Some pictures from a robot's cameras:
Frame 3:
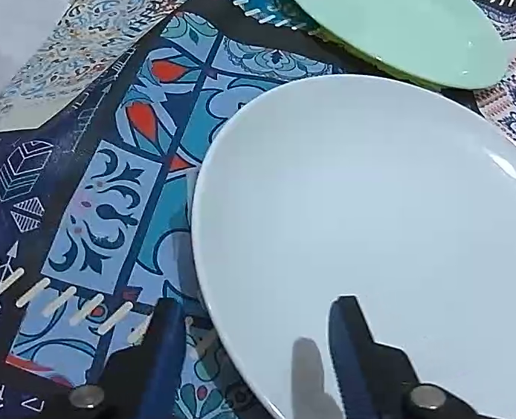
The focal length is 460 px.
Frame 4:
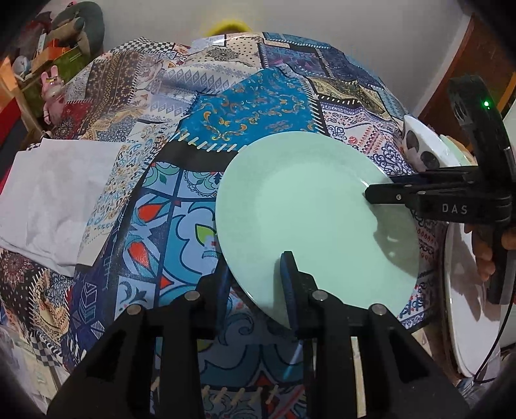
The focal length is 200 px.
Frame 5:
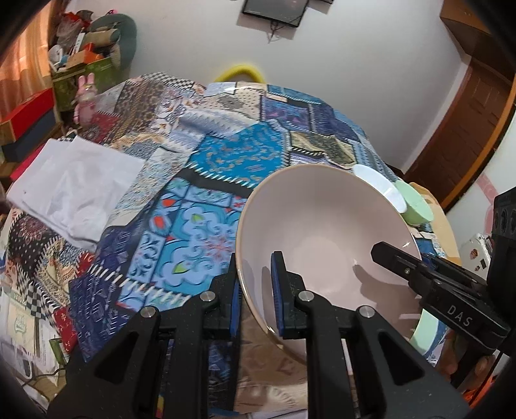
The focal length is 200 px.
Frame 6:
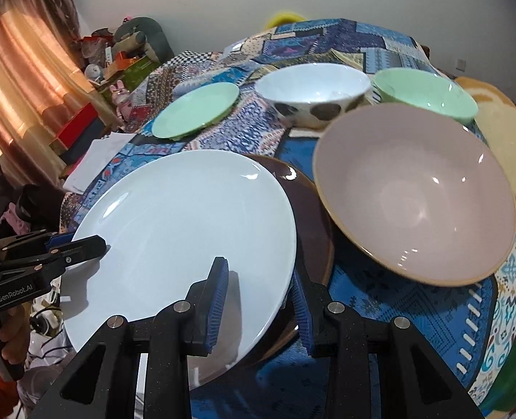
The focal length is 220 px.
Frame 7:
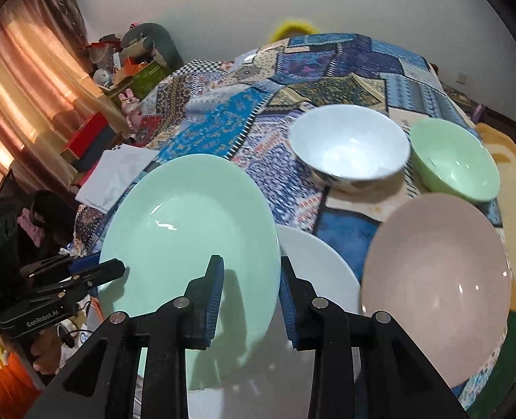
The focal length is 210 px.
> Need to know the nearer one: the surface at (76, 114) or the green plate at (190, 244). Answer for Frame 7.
the green plate at (190, 244)
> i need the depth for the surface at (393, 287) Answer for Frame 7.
142 mm
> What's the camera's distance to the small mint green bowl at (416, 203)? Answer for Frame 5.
416 mm
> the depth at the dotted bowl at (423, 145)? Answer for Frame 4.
186 mm
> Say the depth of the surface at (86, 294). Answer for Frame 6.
133 mm
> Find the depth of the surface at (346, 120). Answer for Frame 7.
256 mm
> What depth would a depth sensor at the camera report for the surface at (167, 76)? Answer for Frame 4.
295 mm
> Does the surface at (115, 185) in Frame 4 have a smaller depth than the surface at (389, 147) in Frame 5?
yep
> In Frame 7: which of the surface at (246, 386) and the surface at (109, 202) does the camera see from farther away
the surface at (109, 202)
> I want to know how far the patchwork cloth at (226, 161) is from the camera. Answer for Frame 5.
352 mm
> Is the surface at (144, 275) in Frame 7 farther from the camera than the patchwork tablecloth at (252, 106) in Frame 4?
nope
